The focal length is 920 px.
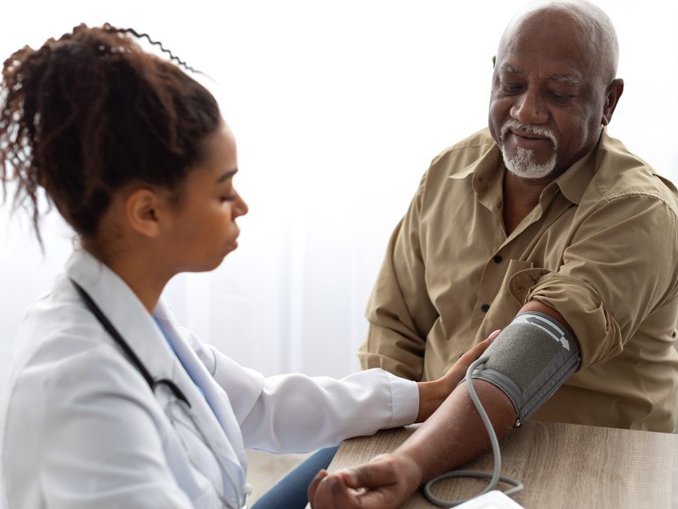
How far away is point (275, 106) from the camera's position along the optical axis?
2.46 metres

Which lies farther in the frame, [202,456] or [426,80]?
[426,80]

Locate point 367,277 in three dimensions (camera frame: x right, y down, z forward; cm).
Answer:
(8, 6, 254)

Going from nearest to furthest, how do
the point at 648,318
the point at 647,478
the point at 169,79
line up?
the point at 169,79 → the point at 647,478 → the point at 648,318

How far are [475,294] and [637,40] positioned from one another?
2.87 feet

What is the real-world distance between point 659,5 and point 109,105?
1.57 metres

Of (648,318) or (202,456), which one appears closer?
(202,456)

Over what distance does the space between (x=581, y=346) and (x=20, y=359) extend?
78 centimetres

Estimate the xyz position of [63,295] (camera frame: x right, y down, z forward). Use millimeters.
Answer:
(-305, 46, 1040)

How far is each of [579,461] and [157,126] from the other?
0.72 metres

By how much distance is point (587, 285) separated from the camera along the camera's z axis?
55.0 inches

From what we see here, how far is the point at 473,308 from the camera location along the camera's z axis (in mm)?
1667

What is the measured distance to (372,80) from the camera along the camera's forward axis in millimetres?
2378

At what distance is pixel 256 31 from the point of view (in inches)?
94.7

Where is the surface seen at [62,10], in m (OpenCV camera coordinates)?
(-0.76, -0.67, 2.56)

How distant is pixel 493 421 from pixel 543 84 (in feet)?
2.03

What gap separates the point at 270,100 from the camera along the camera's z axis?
8.04ft

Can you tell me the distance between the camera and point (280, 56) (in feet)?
7.92

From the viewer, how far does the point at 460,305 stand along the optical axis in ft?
5.53

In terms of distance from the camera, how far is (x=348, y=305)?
2.61 metres

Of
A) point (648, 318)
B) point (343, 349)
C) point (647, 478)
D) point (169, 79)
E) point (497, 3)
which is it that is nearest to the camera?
point (169, 79)

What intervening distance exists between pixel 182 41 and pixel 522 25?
3.84 feet
